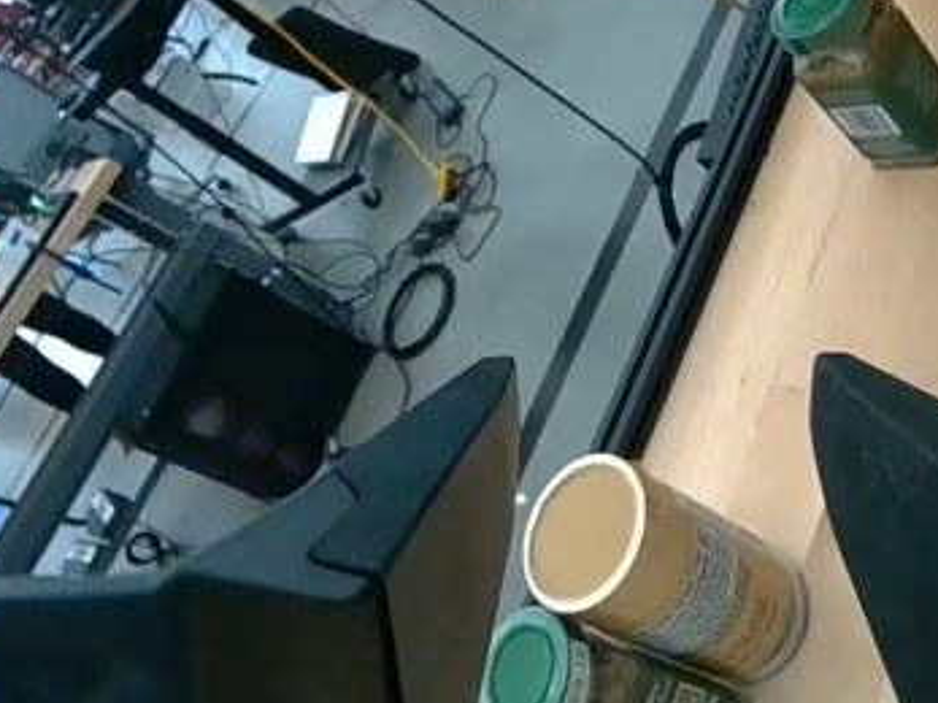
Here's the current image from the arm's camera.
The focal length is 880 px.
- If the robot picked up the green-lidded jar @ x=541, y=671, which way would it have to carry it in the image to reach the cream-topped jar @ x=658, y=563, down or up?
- Up.
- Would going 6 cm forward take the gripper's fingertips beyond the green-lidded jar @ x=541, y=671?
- No.
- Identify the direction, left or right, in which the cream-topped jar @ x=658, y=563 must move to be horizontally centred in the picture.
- Left.
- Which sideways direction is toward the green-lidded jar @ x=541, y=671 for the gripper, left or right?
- Left.
